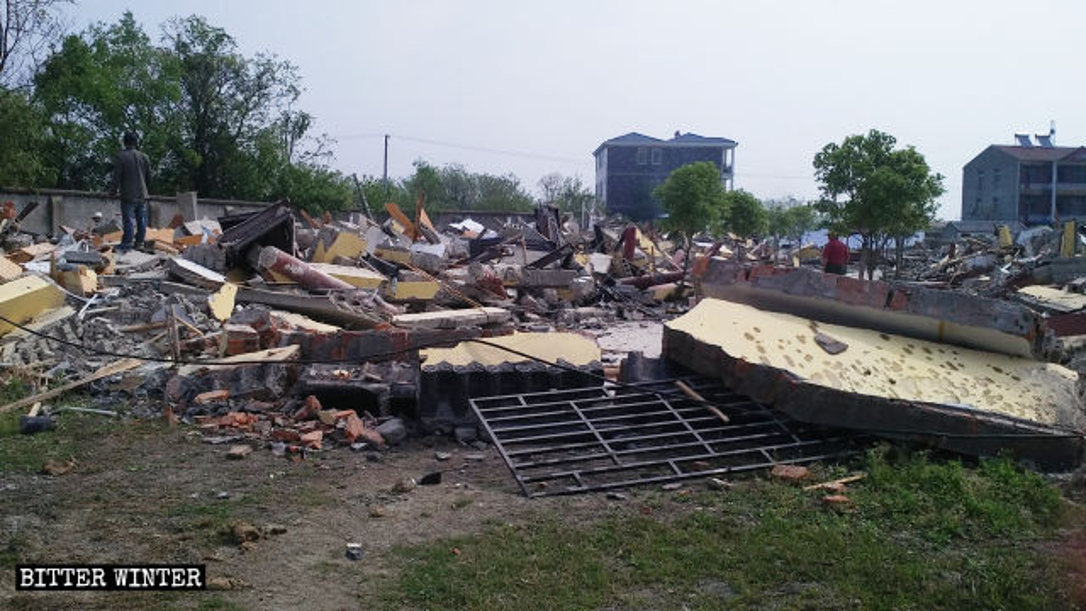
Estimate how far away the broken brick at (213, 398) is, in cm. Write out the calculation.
Edge pixels: (193, 400), (230, 394)
Physical size ≈ 32.6 cm
Apparent size = sqrt((230 - 193)^2 + (400 - 394)^2) = 37 px
Focal length ≈ 820 px
Depth = focal length * physical size / apparent size = 820 * 32.6 / 37 = 722.5 cm
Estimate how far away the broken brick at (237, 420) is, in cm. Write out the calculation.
Edge pixels: (218, 419), (257, 419)
Physical size ≈ 31.2 cm
Apparent size = 257 - 218 = 39 px
Depth = focal length * physical size / apparent size = 820 * 31.2 / 39 = 656.0 cm
